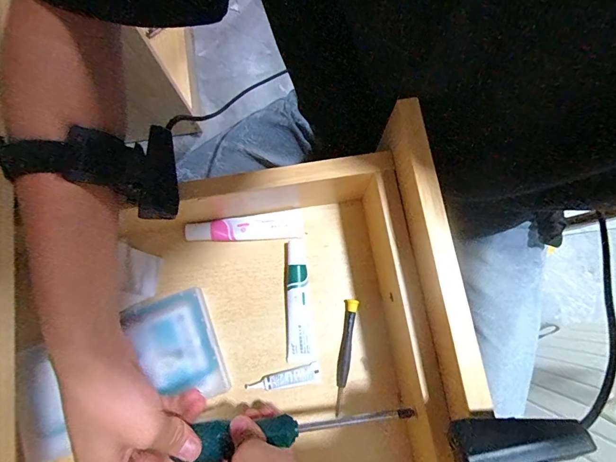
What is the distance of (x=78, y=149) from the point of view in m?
0.241

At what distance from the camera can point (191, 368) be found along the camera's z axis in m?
0.355

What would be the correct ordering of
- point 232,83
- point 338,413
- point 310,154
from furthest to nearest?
point 232,83 > point 310,154 > point 338,413

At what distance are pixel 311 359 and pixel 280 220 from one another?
0.462 feet

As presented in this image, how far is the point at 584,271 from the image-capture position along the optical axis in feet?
3.112

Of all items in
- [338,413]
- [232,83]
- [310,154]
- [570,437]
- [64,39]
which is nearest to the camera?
[570,437]

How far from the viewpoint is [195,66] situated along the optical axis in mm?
1028

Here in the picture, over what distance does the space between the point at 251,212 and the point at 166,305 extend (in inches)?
4.97

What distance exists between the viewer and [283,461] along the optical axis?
22.9cm

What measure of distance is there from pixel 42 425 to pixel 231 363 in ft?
0.567

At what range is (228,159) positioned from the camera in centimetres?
50.7

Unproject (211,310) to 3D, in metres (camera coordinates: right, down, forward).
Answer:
(-0.097, 0.081, 0.374)

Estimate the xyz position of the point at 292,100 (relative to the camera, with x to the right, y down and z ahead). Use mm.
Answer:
(-22, -185, 521)

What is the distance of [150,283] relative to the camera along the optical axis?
1.236ft

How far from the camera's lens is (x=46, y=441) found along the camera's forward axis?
0.334 metres

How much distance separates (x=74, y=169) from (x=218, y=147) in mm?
288

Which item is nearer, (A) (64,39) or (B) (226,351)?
(A) (64,39)

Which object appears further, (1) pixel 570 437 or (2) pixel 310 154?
(2) pixel 310 154

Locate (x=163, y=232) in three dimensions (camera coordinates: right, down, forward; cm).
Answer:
(-14.9, 0.2, 38.0)

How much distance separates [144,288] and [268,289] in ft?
0.412

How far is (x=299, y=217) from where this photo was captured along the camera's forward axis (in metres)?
0.388

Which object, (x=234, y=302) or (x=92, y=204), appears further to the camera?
(x=234, y=302)

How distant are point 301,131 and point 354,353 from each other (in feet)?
0.961
